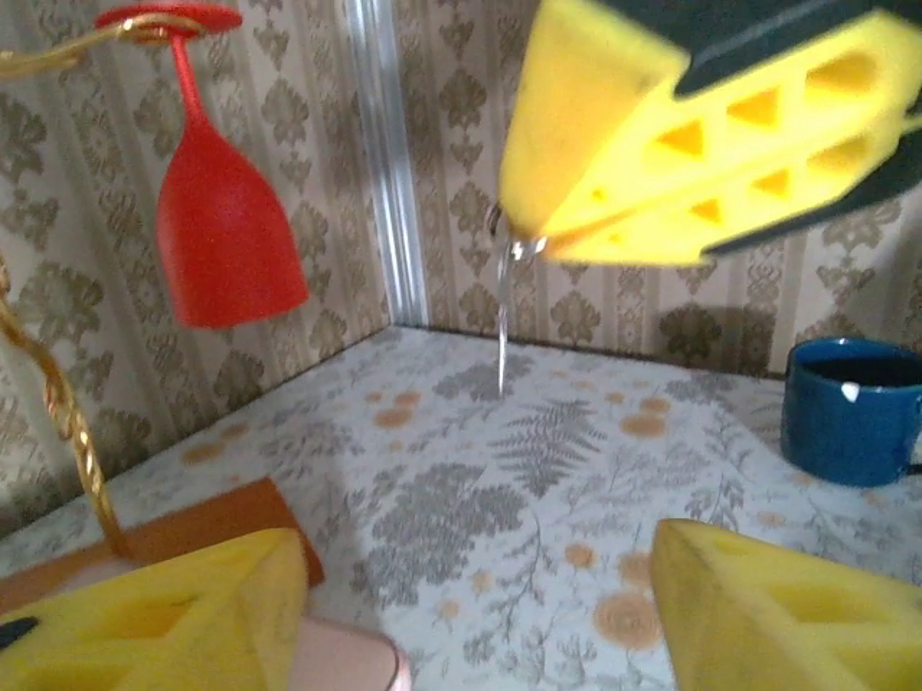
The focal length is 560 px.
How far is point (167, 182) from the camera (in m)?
0.320
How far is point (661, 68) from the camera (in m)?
0.074
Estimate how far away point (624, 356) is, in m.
0.705
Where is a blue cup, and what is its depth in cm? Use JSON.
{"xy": [853, 389], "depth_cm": 36.9}
